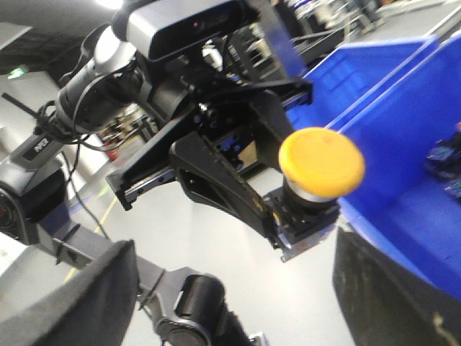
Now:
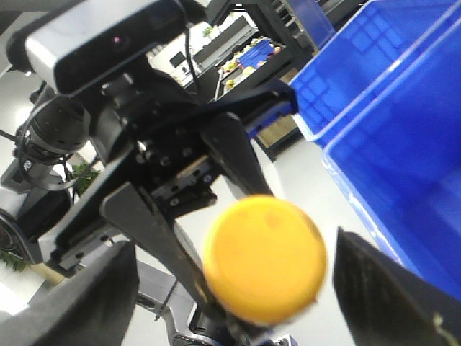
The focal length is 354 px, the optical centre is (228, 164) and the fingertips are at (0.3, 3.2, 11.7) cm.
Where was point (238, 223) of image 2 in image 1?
[303, 139]
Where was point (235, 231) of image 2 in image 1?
[302, 144]
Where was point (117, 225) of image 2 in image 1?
[184, 161]
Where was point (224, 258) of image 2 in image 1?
[298, 158]
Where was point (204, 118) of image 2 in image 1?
[246, 94]
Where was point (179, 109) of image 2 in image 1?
[229, 85]
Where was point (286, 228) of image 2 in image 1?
[336, 143]
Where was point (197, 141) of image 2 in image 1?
[237, 113]
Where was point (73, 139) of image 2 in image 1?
[97, 120]
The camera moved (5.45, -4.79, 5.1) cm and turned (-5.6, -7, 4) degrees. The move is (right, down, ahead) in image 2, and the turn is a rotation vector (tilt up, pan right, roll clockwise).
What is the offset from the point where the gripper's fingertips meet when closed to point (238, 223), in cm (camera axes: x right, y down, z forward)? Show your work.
Match in image 1: (303, 139)
Lens distortion: small
Without the rotation = (303, 139) rotated by (5.6, 7, -4) degrees = (348, 95)
Shift in y = 95 - 223 = -128 px
Pixels from centre = 95 - 164 = -69 px
Depth = (focal length × move down - pixels from centre × move ahead) / shift = (354 × (-4.79) - (-69) × 5.1) / (-128) = (-1695.66 - (-351.9)) / (-128) = -1343.76 / (-128) = 10.5 cm
Right of the camera = (x - centre x) × depth / focal length = (238 - 228) × 10.5 / 354 = 0.3 cm
Down from the camera = (y - centre y) × depth / focal length = (223 - 164) × 10.5 / 354 = 1.8 cm
From the fingertips = (right, down, depth) - fingertips = (0.3, 1.8, 10.5) - (0.3, 3.2, 11.7) = (0.0, -1.4, -1.2) cm
Between the fingers? maybe
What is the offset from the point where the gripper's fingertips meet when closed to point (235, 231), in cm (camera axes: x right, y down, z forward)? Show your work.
Match in image 1: (302, 144)
Lens distortion: small
Without the rotation = (302, 144) rotated by (5.6, 7, -4) degrees = (347, 101)
Shift in y = 101 - 231 = -130 px
Pixels from centre = 101 - 164 = -63 px
Depth = (focal length × move down - pixels from centre × move ahead) / shift = (354 × (-4.79) - (-63) × 5.1) / (-130) = (-1695.66 - (-321.3)) / (-130) = -1374.36 / (-130) = 10.6 cm
Right of the camera = (x - centre x) × depth / focal length = (235 - 228) × 10.6 / 354 = 0.2 cm
Down from the camera = (y - centre y) × depth / focal length = (231 - 164) × 10.6 / 354 = 2.0 cm
From the fingertips = (right, down, depth) - fingertips = (0.2, 2.0, 10.6) - (0.3, 3.2, 11.7) = (-0.1, -1.2, -1.1) cm
Between the fingers? maybe
